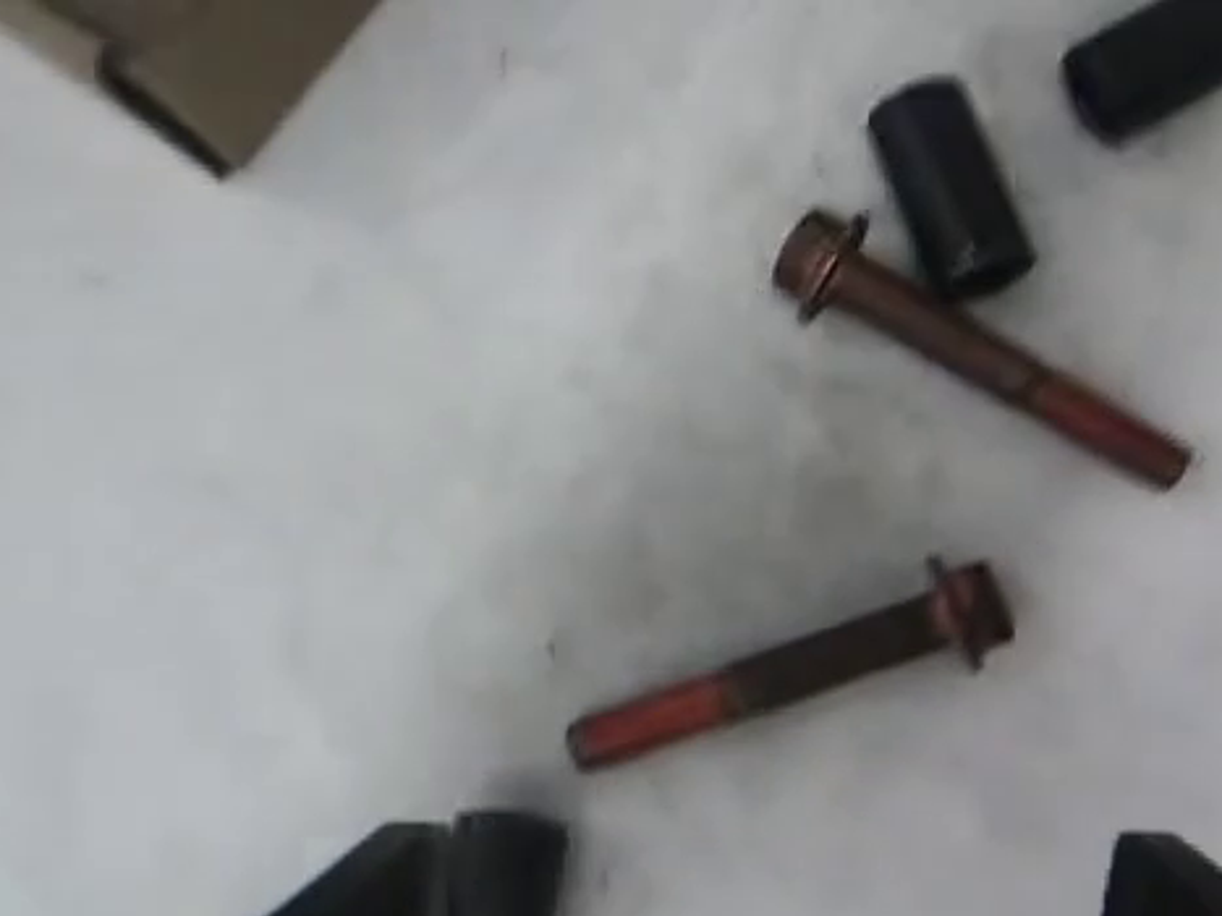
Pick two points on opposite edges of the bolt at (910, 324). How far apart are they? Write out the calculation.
Real size: about 6.1 cm
Edges: (788, 237), (1091, 452)
Size in pixels = sqrt((1091 - 788)^2 + (452 - 237)^2) = 372 px
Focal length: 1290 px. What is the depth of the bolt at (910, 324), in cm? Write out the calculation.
Distance from the camera = focal length * real size / size in pixels = 1290 * 6.1 / 372 = 21.2 cm
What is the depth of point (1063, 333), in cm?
21.8
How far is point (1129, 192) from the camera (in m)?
0.22
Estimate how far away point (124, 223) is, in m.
0.23
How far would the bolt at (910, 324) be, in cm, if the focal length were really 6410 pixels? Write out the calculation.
Distance from the camera = focal length * real size / size in pixels = 6410 * 6.1 / 372 = 105.1 cm
